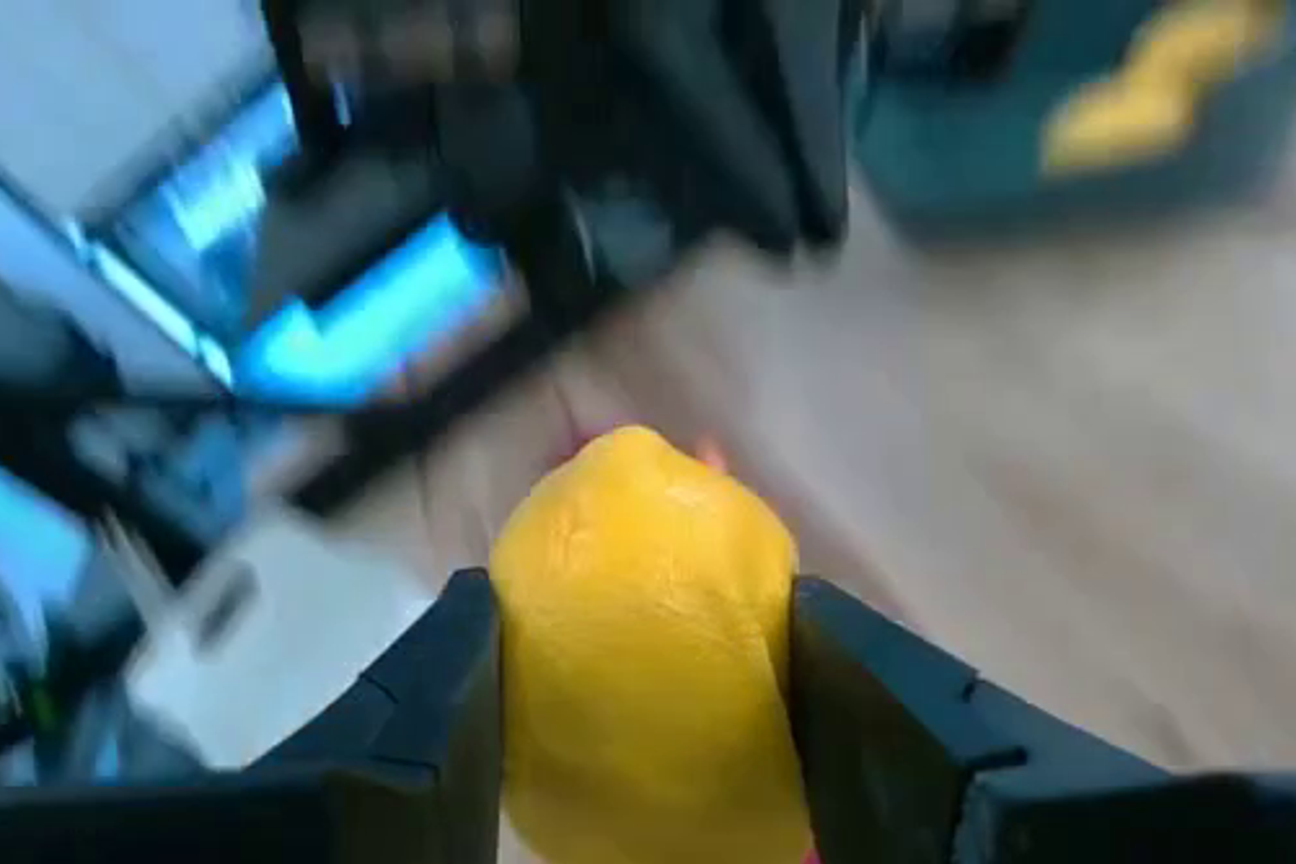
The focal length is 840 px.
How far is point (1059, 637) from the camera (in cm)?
30.1
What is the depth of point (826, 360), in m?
0.464
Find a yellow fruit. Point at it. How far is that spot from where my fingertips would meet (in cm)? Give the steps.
Where the fingertips would meet: pixel (669, 608), depth: about 10.9 cm
Yellow fruit: pixel (1121, 125), depth: about 37.7 cm
Forward = object depth - fingertip depth = 37.7 - 10.9 = 26.8 cm
Right of the fingertips: about 23.2 cm
Down from the fingertips: about -17.4 cm
Total distance = sqrt(forward^2 + right^2 + down^2) = sqrt(26.8^2 + 23.2^2 + (-17.4)^2) = 39.5 cm
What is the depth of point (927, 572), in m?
0.346
